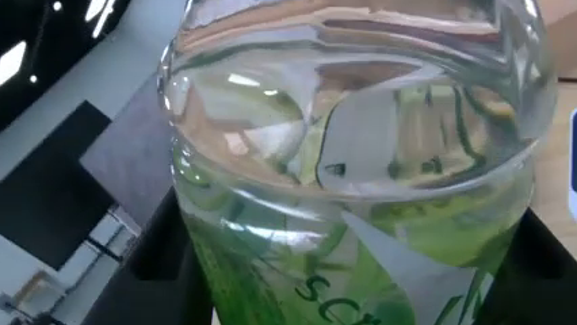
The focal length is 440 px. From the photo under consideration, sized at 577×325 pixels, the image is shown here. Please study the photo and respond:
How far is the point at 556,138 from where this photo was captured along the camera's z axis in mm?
483

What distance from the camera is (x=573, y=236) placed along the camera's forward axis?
389 mm

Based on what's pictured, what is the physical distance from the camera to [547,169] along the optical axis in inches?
18.19

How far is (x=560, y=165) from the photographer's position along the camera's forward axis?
1.487ft

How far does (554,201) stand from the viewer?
42.9 cm
